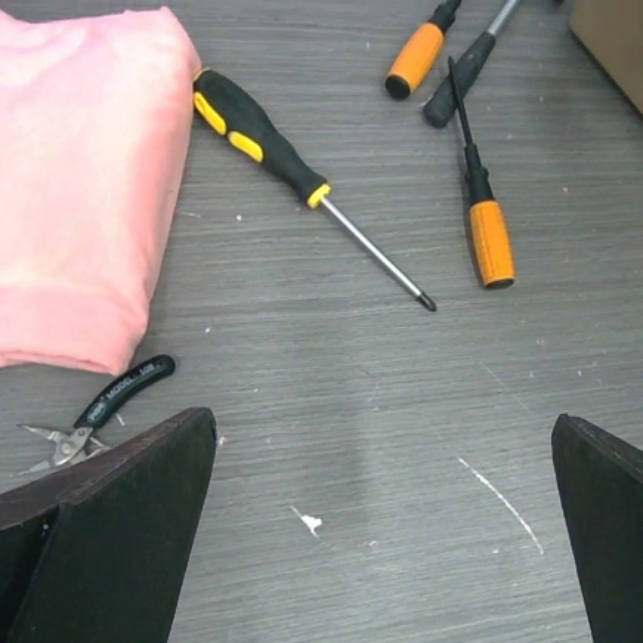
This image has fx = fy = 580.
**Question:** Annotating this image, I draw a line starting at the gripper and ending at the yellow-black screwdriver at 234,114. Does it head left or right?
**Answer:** left

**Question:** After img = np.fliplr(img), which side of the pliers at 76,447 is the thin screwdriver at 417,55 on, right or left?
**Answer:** left

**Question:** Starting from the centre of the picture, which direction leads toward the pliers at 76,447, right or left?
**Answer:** left

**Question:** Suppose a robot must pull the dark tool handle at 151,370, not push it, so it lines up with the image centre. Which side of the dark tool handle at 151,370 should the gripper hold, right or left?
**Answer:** right

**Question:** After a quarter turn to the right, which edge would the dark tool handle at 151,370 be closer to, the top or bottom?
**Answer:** top

